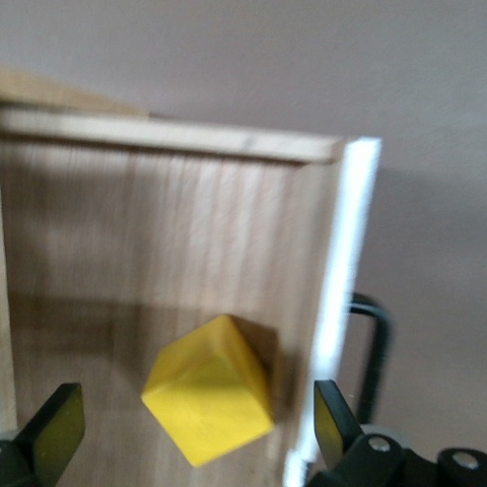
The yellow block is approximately 58 mm in width.
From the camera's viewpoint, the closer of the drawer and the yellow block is the yellow block.
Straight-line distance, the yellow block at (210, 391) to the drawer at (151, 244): 79 mm.
